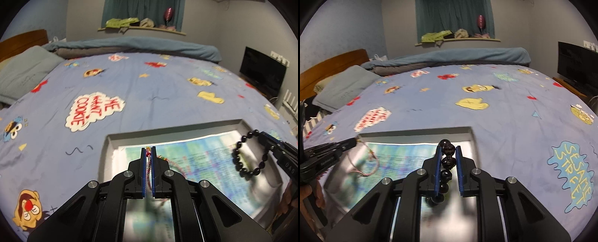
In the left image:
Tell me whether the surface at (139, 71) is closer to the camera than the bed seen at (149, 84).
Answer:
no
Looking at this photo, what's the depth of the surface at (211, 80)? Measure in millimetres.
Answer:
roughly 486 millimetres
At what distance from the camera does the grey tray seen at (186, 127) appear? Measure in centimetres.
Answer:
roughly 18.8 centimetres
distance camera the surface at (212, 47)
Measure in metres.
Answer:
roughly 0.877 metres
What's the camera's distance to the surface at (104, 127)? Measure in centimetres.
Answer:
roughly 21.9 centimetres
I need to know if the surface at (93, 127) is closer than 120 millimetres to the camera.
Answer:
no
